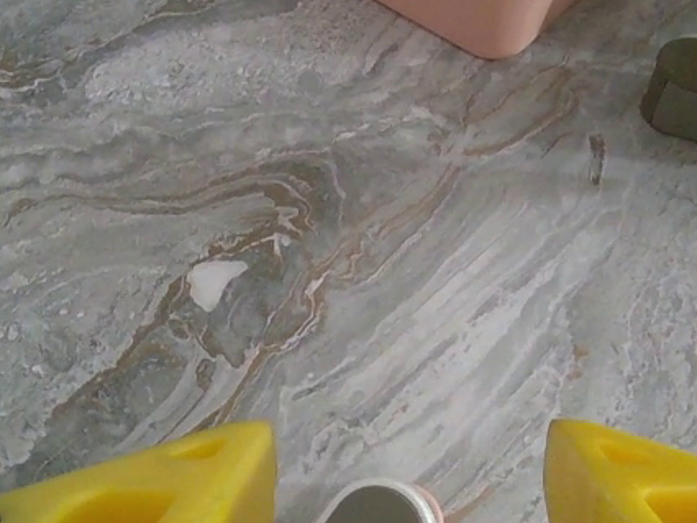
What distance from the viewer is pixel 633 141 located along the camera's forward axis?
23.6cm

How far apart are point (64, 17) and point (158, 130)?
98 mm

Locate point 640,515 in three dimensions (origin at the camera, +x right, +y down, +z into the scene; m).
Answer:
(0.029, 0.025, 0.063)

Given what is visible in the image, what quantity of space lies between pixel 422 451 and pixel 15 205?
0.612 feet

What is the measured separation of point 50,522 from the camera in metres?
0.07

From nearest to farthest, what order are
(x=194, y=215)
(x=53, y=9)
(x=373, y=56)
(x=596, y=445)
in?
(x=596, y=445)
(x=194, y=215)
(x=373, y=56)
(x=53, y=9)

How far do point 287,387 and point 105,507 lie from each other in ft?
0.45

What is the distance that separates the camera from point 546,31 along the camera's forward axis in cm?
26.8

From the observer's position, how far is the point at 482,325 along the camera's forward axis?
0.696ft

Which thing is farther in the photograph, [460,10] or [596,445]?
[460,10]

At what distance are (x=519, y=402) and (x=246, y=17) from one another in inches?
8.36

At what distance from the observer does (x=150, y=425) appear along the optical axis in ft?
0.70

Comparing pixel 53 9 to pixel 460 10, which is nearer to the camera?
pixel 460 10

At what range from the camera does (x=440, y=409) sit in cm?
20.2

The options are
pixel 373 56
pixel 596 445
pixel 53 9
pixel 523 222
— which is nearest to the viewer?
pixel 596 445

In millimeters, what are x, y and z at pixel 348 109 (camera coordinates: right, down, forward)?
(0, -63, 264)

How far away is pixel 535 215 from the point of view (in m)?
0.23

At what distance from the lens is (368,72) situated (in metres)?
0.27

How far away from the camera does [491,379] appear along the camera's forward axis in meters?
0.20

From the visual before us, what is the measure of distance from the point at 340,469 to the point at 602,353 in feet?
0.29

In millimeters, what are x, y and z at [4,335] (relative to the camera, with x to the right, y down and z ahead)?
(-121, 26, 238)

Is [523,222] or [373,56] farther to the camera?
[373,56]

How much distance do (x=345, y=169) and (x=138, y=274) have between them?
85 millimetres
